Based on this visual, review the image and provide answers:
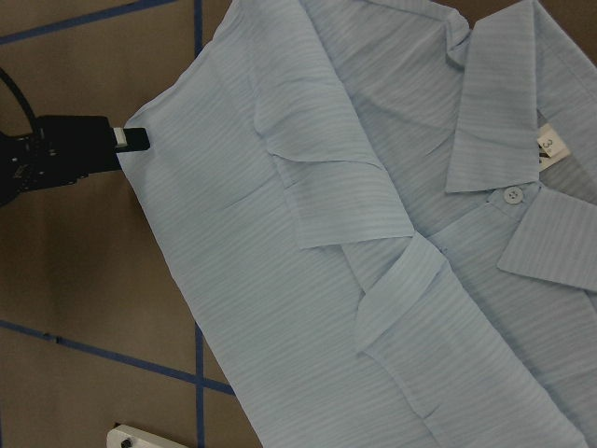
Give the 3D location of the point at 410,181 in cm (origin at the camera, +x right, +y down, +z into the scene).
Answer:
(8.6, -3.2, 33.5)

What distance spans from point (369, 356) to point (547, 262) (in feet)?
0.491

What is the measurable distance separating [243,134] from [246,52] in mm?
73

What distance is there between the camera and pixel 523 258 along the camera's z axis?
0.302 metres

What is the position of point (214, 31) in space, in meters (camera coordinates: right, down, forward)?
(-0.080, -0.179, 0.404)

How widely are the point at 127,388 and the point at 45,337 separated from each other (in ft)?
0.498

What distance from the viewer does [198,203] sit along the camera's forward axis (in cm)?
42.6

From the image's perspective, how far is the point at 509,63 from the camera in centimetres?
29.6

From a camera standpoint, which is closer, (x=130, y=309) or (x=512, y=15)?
(x=512, y=15)

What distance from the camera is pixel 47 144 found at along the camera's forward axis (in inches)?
13.85

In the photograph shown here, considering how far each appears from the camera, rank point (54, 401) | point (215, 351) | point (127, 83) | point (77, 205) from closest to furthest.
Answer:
point (215, 351) → point (127, 83) → point (77, 205) → point (54, 401)

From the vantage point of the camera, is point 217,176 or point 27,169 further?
point 217,176

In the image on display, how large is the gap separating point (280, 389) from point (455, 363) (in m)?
0.163

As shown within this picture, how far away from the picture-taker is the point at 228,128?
0.402 meters

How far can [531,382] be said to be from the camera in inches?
11.44

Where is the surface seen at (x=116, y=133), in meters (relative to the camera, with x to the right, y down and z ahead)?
(-0.174, -0.085, 0.408)

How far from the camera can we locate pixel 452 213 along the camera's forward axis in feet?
1.068

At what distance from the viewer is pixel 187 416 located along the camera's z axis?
45.6 centimetres

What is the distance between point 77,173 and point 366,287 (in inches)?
10.54

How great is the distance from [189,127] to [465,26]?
0.258 metres

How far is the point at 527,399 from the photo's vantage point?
28.9 centimetres

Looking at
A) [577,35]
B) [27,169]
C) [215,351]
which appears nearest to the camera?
[577,35]
